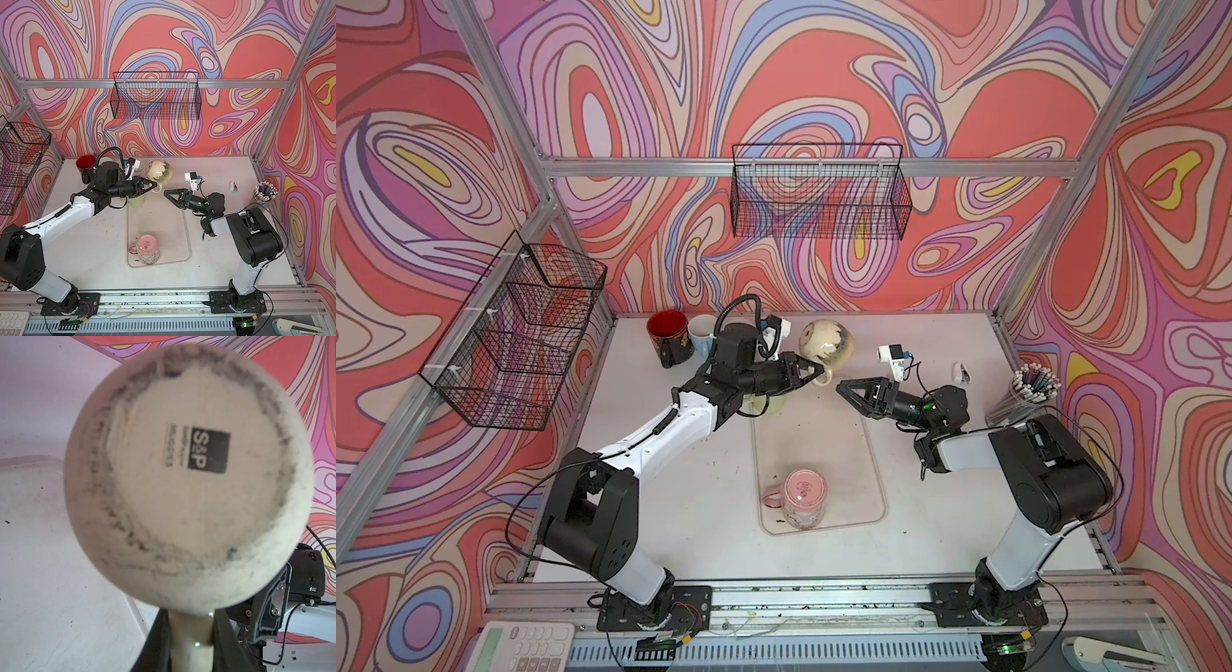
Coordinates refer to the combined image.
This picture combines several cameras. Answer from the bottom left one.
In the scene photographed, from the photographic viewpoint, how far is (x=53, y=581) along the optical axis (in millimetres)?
263

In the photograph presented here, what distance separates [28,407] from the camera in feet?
0.962

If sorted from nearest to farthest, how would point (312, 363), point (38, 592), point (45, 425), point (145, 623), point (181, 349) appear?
point (181, 349) → point (38, 592) → point (45, 425) → point (145, 623) → point (312, 363)

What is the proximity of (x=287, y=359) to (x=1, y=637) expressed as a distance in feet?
2.588

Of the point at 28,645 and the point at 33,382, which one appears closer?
the point at 28,645

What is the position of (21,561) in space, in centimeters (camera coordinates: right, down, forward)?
(-17.0, 6.2, 24.3)

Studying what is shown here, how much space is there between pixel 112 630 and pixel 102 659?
0.112 feet

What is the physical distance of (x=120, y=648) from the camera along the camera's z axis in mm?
308

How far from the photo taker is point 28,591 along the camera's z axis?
9.52 inches

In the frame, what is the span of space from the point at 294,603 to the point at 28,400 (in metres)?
0.471

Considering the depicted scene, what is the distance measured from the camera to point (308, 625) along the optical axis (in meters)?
0.256

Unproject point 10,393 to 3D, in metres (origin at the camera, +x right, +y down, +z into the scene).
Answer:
(-0.212, -0.141, 0.280)

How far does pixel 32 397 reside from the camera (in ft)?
0.984

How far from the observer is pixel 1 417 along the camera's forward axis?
10.45 inches

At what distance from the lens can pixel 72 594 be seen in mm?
275

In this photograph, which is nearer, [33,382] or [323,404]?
[33,382]

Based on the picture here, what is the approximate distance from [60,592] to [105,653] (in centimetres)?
11.0

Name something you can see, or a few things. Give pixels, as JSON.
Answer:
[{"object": "cream round ceramic mug", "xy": [189, 476]}]
